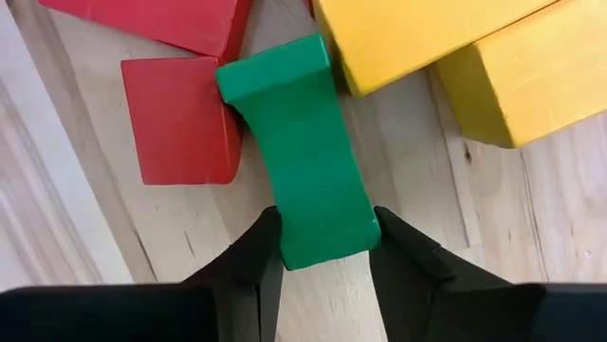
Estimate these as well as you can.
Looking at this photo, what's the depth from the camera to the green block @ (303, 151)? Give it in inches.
That's 3.6 in.
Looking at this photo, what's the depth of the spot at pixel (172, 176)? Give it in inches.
That's 3.9 in.
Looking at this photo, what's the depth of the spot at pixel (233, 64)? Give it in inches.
That's 3.3 in.
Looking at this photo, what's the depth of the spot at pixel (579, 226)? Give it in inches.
That's 4.5 in.
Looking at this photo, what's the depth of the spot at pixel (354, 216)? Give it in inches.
That's 3.6 in.
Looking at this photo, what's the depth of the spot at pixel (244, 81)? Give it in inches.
That's 3.3 in.
